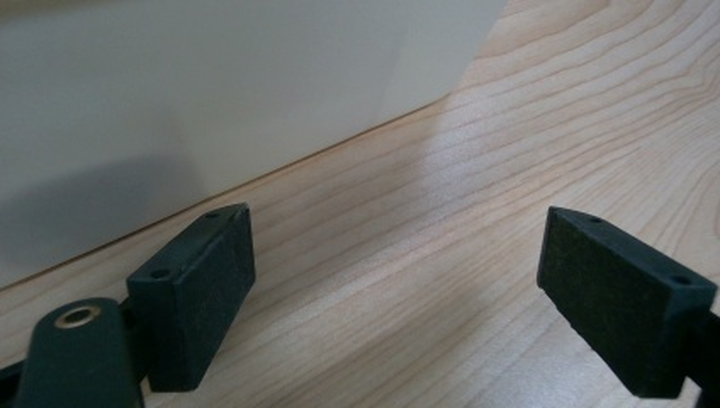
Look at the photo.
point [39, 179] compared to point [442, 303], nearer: point [39, 179]
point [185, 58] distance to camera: 0.06 m
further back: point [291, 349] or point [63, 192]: point [291, 349]
